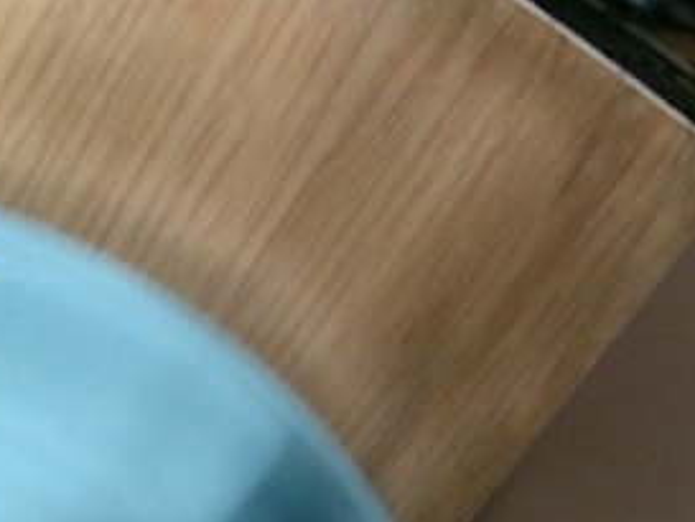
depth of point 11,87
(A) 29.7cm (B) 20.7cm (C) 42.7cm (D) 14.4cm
(D)
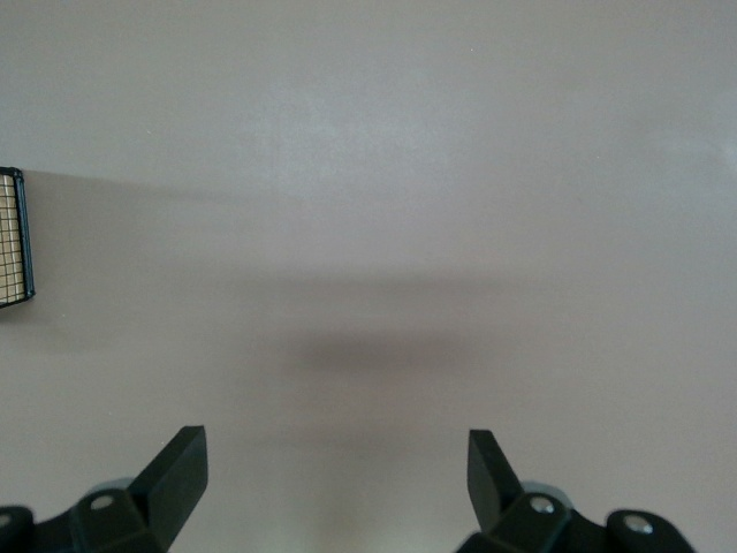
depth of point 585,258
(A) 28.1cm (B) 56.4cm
(B)
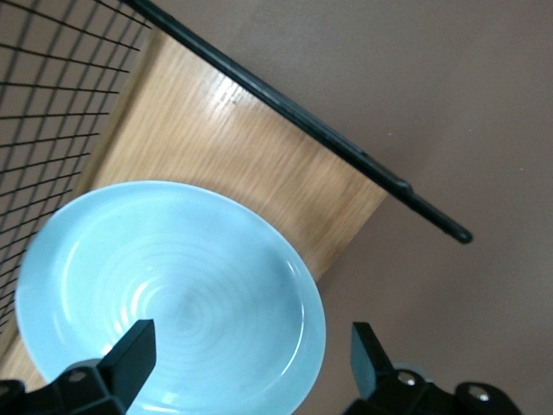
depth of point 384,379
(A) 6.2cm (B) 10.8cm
(B)
